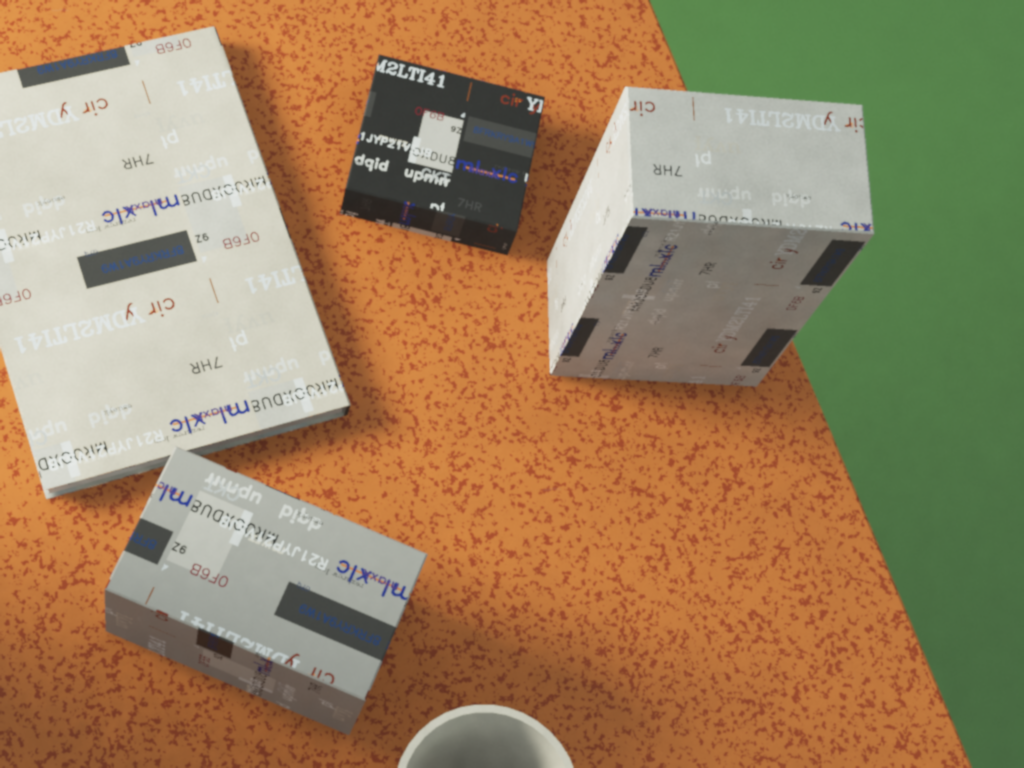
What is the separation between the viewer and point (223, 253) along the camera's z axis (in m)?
0.955

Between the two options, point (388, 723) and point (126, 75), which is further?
point (126, 75)

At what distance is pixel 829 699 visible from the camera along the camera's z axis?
37.01 inches

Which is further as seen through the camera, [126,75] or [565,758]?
[126,75]

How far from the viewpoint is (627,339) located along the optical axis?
3.072ft

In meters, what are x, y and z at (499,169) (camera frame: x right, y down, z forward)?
(-0.006, -0.104, 0.982)

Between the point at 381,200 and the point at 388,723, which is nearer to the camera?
the point at 388,723

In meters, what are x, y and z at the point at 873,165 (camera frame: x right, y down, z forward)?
(0.357, -0.216, 2.004)

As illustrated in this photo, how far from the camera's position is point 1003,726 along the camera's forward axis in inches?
71.15

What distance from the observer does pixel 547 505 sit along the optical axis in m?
0.951

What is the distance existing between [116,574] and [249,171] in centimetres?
23.1

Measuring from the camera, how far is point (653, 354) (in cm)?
95.3

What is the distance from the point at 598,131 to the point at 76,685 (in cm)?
38.0

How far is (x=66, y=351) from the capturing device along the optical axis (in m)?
0.923

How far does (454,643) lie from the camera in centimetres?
91.8

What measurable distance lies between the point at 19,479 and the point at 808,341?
3.700 ft

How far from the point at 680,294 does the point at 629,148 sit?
0.086m
